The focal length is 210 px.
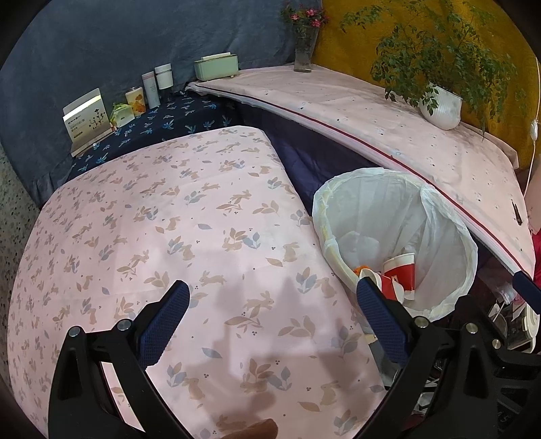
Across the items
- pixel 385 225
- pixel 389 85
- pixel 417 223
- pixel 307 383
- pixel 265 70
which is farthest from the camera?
pixel 265 70

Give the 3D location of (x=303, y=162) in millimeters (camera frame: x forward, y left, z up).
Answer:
(733, -116, 208)

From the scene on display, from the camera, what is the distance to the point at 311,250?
22.6cm

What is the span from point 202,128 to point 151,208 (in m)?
0.55

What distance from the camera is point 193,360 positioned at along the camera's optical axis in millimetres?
151

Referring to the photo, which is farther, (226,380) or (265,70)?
(265,70)

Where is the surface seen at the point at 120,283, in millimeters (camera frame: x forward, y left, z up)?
(198, 185, -80)

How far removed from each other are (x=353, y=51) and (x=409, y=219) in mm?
966

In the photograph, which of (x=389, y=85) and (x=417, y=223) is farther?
(x=389, y=85)

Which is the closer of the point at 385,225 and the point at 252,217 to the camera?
the point at 252,217

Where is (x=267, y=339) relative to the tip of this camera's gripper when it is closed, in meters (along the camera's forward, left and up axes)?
(0.037, 0.003, -0.076)

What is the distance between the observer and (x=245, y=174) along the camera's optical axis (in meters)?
0.32

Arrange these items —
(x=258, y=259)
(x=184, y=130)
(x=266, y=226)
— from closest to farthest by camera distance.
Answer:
(x=258, y=259) < (x=266, y=226) < (x=184, y=130)

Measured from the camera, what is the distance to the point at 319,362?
0.15 m

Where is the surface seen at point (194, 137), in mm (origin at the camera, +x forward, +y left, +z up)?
(429, 176, 189)

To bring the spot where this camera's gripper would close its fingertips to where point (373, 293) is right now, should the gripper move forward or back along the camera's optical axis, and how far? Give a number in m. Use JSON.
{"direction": "back", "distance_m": 0.042}

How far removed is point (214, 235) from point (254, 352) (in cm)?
14.4

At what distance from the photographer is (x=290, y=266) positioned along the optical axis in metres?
0.22

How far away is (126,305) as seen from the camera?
0.18m

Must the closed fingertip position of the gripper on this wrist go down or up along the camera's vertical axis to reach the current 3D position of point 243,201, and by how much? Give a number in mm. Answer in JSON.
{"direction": "up", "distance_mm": 60}

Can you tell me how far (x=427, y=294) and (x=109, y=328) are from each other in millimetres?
468

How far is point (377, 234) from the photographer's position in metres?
0.39

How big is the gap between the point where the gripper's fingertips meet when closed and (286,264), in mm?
91

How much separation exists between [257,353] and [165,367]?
0.306ft

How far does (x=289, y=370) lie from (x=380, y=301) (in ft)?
0.39

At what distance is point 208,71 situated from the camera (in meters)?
0.71

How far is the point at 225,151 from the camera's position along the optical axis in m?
0.38
